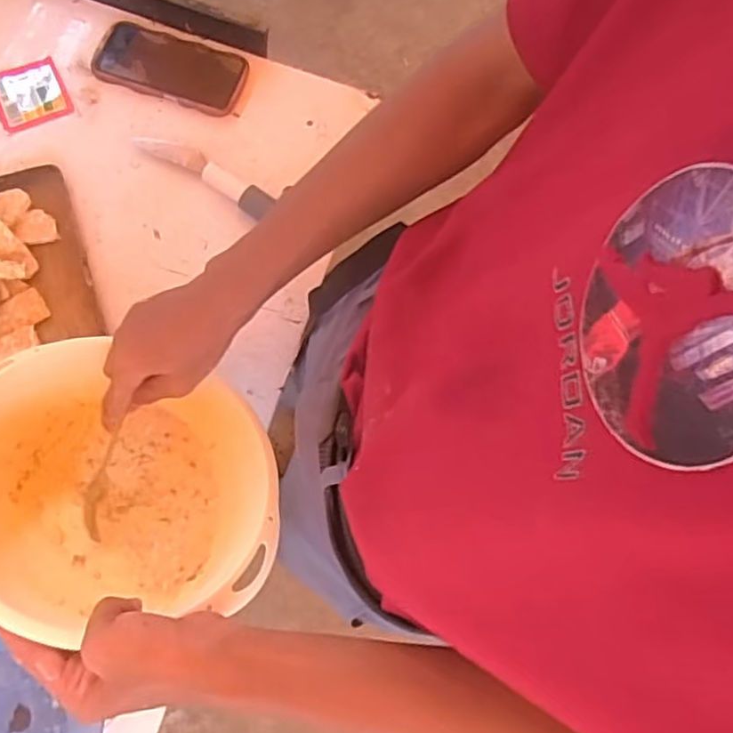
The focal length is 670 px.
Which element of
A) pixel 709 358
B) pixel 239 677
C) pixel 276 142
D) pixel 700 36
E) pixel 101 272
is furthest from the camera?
pixel 276 142

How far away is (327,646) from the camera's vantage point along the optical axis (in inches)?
15.81

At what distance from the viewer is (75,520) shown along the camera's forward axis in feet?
1.802

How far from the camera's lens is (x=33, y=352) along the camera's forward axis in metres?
0.521

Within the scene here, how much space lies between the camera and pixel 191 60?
2.291 feet

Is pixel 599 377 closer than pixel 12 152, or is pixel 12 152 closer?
pixel 599 377

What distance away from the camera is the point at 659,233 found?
0.231 metres

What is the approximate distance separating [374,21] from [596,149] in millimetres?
1711

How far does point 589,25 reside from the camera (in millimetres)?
305

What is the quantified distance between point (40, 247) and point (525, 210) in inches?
18.97

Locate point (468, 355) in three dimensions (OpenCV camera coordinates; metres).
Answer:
(0.047, -0.009, 0.345)

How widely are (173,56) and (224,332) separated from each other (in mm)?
410

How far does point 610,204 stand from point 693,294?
6.3cm

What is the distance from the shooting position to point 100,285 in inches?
24.94

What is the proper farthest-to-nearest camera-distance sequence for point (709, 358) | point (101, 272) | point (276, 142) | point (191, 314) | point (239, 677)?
1. point (276, 142)
2. point (101, 272)
3. point (191, 314)
4. point (239, 677)
5. point (709, 358)

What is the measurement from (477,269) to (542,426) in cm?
11.8

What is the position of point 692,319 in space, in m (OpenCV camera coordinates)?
(0.092, -0.016, 0.215)

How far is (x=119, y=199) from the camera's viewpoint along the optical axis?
663 mm

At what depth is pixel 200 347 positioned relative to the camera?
0.479 m

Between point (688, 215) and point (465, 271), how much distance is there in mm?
167

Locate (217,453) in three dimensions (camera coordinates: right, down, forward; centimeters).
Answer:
(-13.4, 7.1, 59.1)

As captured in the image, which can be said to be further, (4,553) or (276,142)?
(276,142)

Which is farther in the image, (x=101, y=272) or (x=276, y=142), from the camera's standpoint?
(x=276, y=142)
